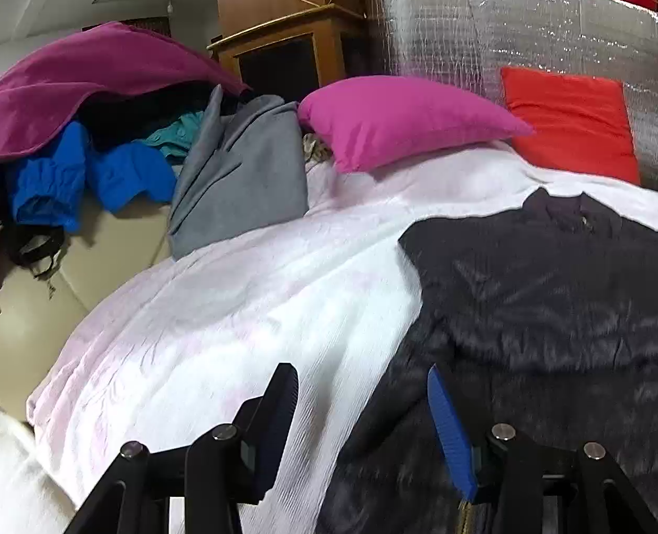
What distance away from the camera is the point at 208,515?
0.157ft

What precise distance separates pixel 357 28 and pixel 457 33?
1.041ft

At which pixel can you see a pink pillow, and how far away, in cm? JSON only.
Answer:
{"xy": [403, 120], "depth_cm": 47.4}

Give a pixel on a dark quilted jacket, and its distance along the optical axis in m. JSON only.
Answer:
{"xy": [586, 295], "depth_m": 0.206}

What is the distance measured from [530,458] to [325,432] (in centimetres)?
17.6

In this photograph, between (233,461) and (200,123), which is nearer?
(233,461)

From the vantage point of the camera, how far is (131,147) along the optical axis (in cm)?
50.4

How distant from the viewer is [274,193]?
1.897ft

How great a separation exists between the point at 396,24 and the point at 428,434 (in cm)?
110.7

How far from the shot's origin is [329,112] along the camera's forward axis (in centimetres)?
53.8

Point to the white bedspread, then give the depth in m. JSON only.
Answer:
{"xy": [214, 327], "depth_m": 0.333}

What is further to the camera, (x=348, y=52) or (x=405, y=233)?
(x=348, y=52)

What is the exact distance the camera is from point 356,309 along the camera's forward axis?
314 mm

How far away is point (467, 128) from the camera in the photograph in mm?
499

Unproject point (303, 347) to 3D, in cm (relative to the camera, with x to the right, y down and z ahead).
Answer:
(-2.4, 7.2, 28.3)

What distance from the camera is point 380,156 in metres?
0.49

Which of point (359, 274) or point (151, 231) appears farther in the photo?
point (151, 231)

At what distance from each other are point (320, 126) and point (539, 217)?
410 millimetres

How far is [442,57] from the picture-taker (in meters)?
0.83

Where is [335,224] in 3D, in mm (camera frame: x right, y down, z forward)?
(10, -69, 514)

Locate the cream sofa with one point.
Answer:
[9, 306]
